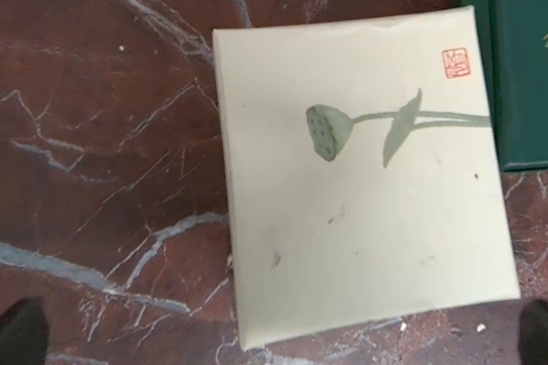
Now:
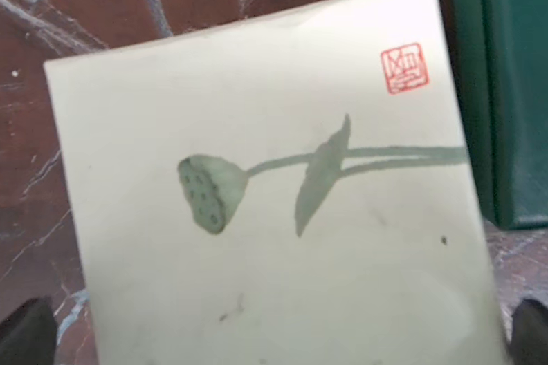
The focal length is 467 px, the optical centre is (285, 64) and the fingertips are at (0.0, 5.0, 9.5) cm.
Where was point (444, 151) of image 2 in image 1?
[478, 118]
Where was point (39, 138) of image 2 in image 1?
[138, 101]
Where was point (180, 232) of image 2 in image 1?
[304, 158]
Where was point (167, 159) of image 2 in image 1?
[299, 106]
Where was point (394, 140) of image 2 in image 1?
[448, 108]
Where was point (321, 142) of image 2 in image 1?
[402, 105]
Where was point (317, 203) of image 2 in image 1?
[398, 145]
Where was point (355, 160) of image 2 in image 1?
[423, 119]
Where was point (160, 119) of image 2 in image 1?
[295, 78]
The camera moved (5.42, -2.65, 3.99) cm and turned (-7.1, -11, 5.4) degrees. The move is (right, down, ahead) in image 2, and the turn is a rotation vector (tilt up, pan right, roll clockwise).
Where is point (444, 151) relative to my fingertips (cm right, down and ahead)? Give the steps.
Same point in image 1: (478, 118)
Lens distortion: small
Corrected for the turn = (478, 118) rotated by (7.1, 11, -5.4) degrees = (594, 38)
Parallax in x = 594 - 444 = 150 px
Pixels from centre = 594 - 285 = 309 px
Depth = (focal length * move right - pixels from centre * move ahead) / parallax = (467 * 5.42 - 309 * 3.99) / 150 = (2531.14 - 1232.91) / 150 = 1298.23 / 150 = 8.7 cm
Right of the camera = (x - centre x) * depth / focal length = (444 - 285) * 8.7 / 467 = 3.0 cm
Down from the camera = (y - centre y) * depth / focal length = (151 - 64) * 8.7 / 467 = 1.6 cm
Offset = (right, down, depth) - fingertips = (3.0, 1.6, 8.7) - (0.0, 5.0, 9.5) = (3.0, -3.4, -0.8) cm
Between the fingers? no
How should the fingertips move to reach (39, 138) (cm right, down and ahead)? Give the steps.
Same point in image 1: (138, 101)
Lens distortion: small
Corrected for the turn = (138, 101) rotated by (7.1, 11, -5.4) degrees = (234, 52)
Parallax in x = 234 - 39 = 195 px
Pixels from centre = 234 - 285 = -51 px
Depth = (focal length * move right - pixels from centre * move ahead) / parallax = (467 * 5.42 - (-51) * 3.99) / 195 = (2531.14 - (-203.49)) / 195 = 2734.63 / 195 = 14.0 cm
Right of the camera = (x - centre x) * depth / focal length = (39 - 285) * 14.0 / 467 = -7.4 cm
Down from the camera = (y - centre y) * depth / focal length = (138 - 64) * 14.0 / 467 = 2.2 cm
Offset = (right, down, depth) - fingertips = (-7.4, 2.2, 14.0) - (0.0, 5.0, 9.5) = (-7.4, -2.8, 4.5) cm
Between the fingers? no
